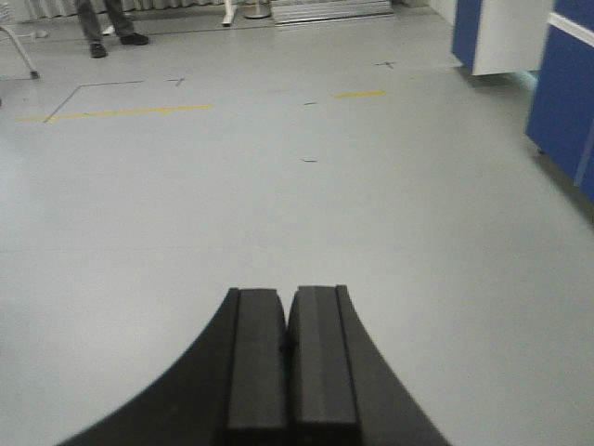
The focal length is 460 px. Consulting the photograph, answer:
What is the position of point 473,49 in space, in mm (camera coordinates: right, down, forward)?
(951, -778, 2357)

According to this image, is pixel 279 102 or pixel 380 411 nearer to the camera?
pixel 380 411

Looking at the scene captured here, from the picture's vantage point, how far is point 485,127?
6.843 ft

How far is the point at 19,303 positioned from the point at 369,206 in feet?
3.833

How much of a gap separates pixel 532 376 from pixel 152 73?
279.5 centimetres

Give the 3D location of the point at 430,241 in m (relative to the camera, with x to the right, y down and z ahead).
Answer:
(0.459, 0.124, 1.474)

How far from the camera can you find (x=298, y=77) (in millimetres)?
2815

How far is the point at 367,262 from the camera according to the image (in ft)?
4.632

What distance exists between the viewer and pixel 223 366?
0.331 ft

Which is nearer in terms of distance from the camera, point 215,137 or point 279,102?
point 215,137

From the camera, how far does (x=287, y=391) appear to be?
0.097 metres

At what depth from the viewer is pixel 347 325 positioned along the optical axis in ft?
0.387

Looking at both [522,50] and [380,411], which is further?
[522,50]

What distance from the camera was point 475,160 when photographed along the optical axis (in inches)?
73.23

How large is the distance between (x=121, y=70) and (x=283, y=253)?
2325mm

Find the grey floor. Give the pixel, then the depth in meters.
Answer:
(279,205), 1.700 meters

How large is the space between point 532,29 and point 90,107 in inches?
93.52

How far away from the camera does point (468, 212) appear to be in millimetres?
1580
